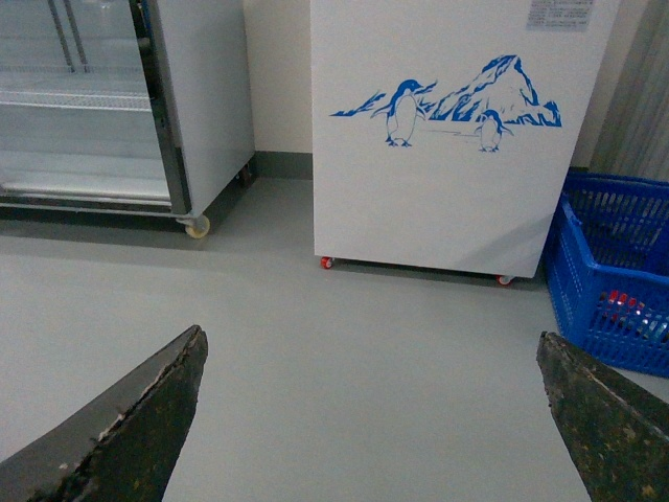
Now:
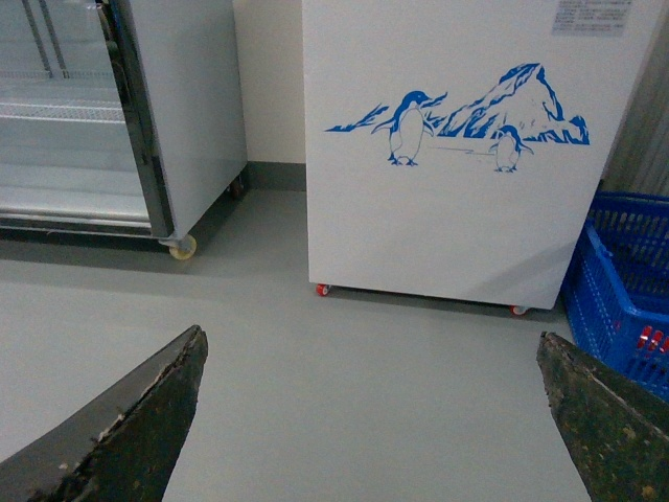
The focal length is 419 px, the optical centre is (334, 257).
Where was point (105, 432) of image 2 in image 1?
on the gripper
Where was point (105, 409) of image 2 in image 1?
on the gripper
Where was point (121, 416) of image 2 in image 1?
on the gripper
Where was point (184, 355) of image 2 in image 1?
on the gripper
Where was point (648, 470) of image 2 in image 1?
on the gripper
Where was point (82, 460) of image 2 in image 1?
on the gripper
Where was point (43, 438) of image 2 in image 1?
on the gripper
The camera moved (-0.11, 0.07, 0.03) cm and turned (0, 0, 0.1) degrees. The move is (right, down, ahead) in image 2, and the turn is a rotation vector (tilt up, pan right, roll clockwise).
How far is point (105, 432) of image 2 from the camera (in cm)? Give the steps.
Same point in image 1: it moves with the camera, so can't triangulate
Estimated depth ≈ 6.5 cm
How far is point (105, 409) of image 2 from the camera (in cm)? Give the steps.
Same point in image 1: it moves with the camera, so can't triangulate
Estimated depth ≈ 7.0 cm
